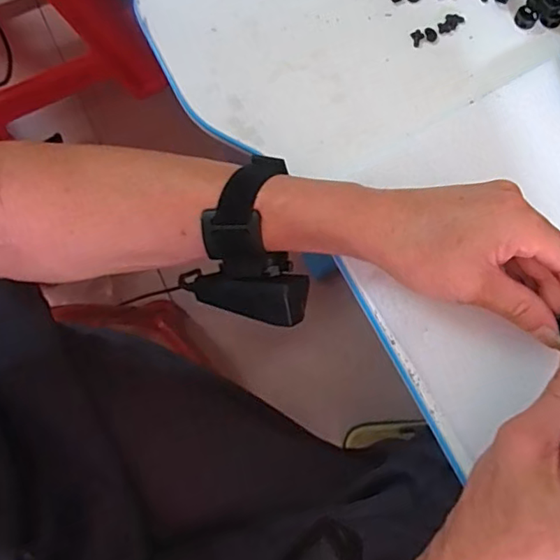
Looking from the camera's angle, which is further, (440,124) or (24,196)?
(440,124)

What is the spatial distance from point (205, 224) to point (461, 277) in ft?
0.491

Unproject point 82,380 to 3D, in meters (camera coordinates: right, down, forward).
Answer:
(-0.138, 0.062, 0.448)

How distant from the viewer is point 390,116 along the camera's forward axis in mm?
373

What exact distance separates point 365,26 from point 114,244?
24.1 cm

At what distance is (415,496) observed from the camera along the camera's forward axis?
397 millimetres

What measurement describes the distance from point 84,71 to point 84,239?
0.798 metres

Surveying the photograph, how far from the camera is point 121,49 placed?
965 mm

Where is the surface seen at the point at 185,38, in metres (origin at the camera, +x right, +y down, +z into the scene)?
(-0.073, -0.193, 0.410)

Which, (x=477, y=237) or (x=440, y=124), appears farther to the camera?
(x=440, y=124)

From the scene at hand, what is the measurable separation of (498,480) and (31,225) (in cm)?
28.1

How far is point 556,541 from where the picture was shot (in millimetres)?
254

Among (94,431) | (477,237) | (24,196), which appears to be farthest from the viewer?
(94,431)

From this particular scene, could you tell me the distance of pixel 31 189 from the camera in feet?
1.075

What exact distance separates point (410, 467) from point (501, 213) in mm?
214

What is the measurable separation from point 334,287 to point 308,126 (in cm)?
69.0

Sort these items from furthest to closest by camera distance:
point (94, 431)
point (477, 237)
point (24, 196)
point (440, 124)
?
1. point (94, 431)
2. point (440, 124)
3. point (24, 196)
4. point (477, 237)

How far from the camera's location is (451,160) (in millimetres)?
360

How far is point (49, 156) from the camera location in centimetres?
33.6

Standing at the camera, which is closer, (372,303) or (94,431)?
(372,303)

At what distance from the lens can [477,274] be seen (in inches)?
11.44

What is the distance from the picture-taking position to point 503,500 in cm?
27.4

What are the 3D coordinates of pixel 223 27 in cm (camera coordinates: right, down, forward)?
(-4.4, -20.0, 40.2)
